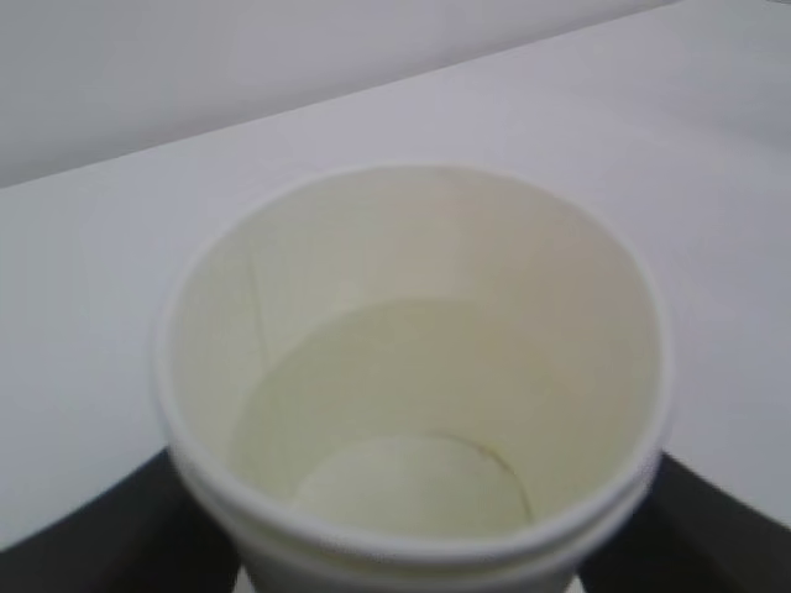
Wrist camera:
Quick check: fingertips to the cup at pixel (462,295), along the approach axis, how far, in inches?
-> 0.6 in
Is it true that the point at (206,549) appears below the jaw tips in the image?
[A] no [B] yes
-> [B] yes
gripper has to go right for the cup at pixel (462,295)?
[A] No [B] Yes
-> [B] Yes
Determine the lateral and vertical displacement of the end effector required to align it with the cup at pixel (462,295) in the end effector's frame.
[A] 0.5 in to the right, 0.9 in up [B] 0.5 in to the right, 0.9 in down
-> [A] 0.5 in to the right, 0.9 in up
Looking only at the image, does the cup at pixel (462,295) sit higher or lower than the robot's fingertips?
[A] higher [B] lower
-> [A] higher
